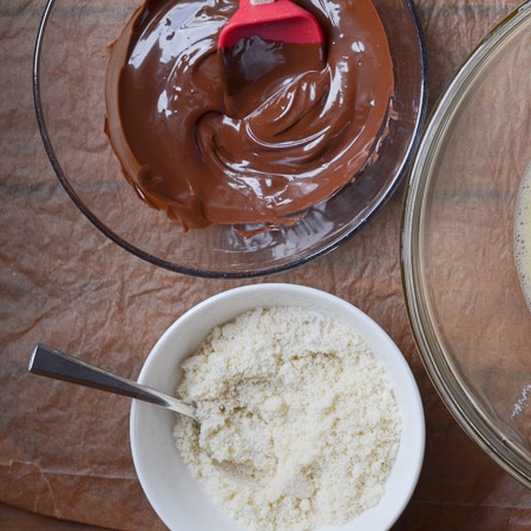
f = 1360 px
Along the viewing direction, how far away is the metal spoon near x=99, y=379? 582 mm
